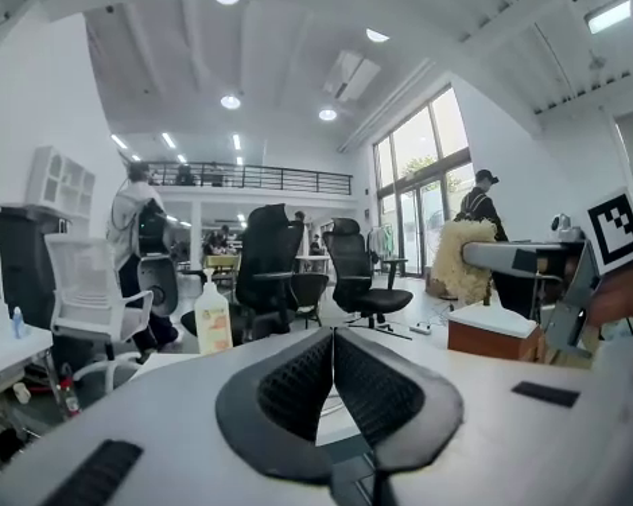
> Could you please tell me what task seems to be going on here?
The gripper is over a table in a workspace, but no clear task can be made out.
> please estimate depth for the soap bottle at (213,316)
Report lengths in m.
0.56
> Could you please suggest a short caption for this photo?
Gripper's view of a busy workspace
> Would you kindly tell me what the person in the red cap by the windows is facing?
The cap is black, not red.
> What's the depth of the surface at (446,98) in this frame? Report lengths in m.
3.33
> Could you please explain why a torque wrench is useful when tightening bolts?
It lets you tighten a bolt to a set torque, so it is neither too loose nor overtightened.
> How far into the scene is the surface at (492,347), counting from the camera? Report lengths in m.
0.71
